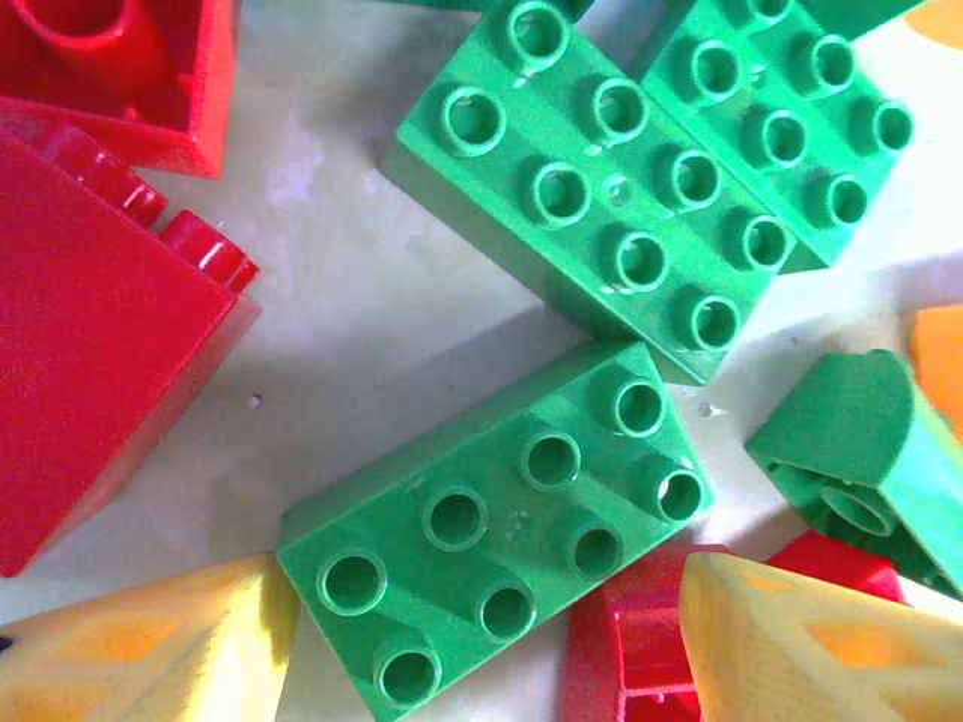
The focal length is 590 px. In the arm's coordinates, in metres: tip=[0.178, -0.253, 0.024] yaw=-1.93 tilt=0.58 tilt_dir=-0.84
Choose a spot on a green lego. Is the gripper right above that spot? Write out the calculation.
Green lego: at (497, 527)
Where the gripper would land: (488, 545)
Error right in the picture ~ -0.001 m
Error up in the picture ~ 0.005 m
Picture right, in the arm's axes = (cos(yaw), sin(yaw)) = (cos(-1.93), sin(-1.93)) = (-0.352, -0.936)
Picture up, in the arm's axes = (-sin(yaw), cos(yaw)) = (0.936, -0.352)
Move = error right * picture right + error up * picture up = -0.001 * (-0.352, -0.936) + 0.005 * (0.936, -0.352) = (0.005, -0.001) m
Target = tip + move = (0.178, -0.253) + (0.005, -0.001) = (0.183, -0.254) m
Length of the move = sqrt(0.005**2 + (-0.001)**2) = 0.005 m
Lined up (within 0.02 m)? 0.005 < 0.02, so yes
